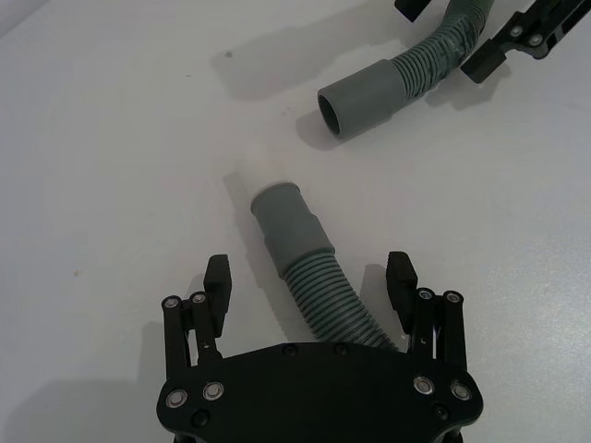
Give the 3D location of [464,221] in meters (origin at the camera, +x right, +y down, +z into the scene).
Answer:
(0.082, -0.001, 0.176)

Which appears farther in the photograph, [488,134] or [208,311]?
[488,134]

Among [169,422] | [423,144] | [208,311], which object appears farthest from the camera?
[423,144]

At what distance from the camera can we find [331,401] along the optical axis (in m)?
0.09

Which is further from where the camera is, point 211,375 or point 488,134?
point 488,134

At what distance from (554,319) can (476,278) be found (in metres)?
0.04

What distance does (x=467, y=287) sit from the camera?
16.2 centimetres

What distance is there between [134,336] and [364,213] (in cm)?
11.8

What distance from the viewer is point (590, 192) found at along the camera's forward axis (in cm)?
18.6

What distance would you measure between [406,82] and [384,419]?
15.7cm

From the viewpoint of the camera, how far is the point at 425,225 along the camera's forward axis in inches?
6.86

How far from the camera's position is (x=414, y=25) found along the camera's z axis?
9.12 inches

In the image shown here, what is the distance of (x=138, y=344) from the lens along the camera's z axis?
0.512 ft

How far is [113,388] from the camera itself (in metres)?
0.15

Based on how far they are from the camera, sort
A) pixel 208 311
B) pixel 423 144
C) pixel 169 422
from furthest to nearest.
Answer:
pixel 423 144, pixel 208 311, pixel 169 422

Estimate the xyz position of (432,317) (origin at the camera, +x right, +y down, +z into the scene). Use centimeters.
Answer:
(5.1, 3.5, 13.5)

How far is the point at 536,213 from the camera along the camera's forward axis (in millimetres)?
179

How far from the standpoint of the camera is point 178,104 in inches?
8.06

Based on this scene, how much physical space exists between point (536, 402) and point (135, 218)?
0.19 m

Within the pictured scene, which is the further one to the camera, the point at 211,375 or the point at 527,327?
the point at 527,327

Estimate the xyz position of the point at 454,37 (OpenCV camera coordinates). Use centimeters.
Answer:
(8.6, -9.9, 19.3)

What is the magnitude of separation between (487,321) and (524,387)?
2.7cm

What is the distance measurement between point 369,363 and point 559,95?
0.21 meters
